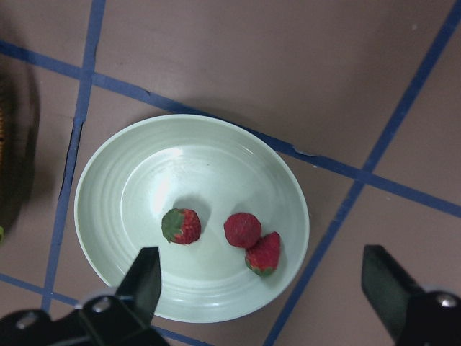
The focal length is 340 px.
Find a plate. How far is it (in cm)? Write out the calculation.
Position in the image: (200, 163)
Endpoints: (93, 155), (292, 279)
Span in pixels = sqrt((292 - 93)**2 + (279 - 155)**2) = 234 px
True span ~ 19.2 cm
Depth = focal length * true span / span in pixels = 340 * 19.2 / 234 = 27.9 cm
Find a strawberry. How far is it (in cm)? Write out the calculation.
Position in the image: (181, 228)
Endpoints: (161, 226), (200, 226)
Span in pixels = 200 - 161 = 39 px
True span ~ 3.2 cm
Depth = focal length * true span / span in pixels = 340 * 3.2 / 39 = 27.9 cm
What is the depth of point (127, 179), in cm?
28.4
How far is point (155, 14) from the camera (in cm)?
24.2
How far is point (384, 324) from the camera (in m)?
0.123
